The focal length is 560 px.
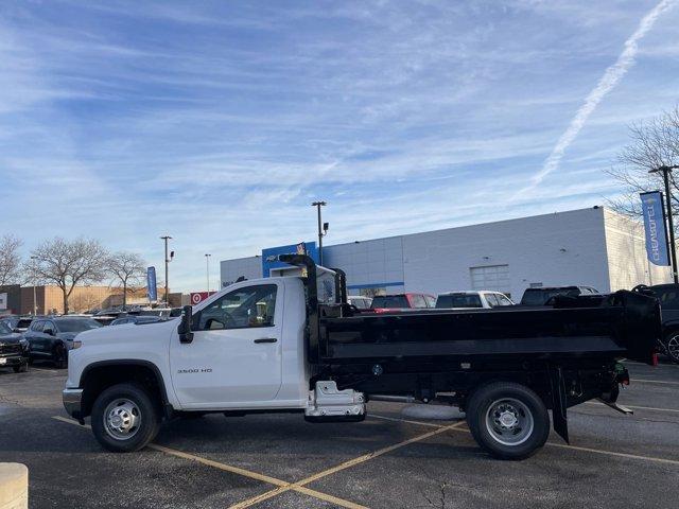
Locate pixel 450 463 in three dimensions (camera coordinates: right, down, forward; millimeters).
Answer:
(1203, 2273, 6117)

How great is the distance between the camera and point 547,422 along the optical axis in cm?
613

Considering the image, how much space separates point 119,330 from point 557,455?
17.8 feet

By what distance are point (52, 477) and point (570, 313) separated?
232 inches

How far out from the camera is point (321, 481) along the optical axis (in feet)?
18.3

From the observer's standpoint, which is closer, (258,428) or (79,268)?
(258,428)

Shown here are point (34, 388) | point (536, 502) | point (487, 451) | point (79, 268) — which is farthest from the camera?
point (79, 268)

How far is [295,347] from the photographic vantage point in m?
6.66

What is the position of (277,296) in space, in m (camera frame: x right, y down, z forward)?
(-0.76, 0.51, 6.88)

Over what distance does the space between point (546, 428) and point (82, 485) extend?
488 centimetres

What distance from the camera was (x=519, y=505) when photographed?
4895 mm

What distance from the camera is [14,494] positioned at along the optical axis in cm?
330

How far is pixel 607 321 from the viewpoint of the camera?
20.6 ft

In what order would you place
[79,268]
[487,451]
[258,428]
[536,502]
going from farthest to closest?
[79,268] → [258,428] → [487,451] → [536,502]

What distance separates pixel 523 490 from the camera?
5.26 m

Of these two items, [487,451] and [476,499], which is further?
[487,451]

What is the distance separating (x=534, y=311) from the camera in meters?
6.32

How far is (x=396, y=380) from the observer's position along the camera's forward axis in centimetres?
662

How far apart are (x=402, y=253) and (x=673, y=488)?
36.1m

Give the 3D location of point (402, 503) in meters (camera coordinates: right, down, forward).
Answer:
(0.56, 2.20, 4.99)

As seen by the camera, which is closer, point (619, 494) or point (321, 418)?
point (619, 494)

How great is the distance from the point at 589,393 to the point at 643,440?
3.98 ft

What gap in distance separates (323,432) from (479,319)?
2.80 m
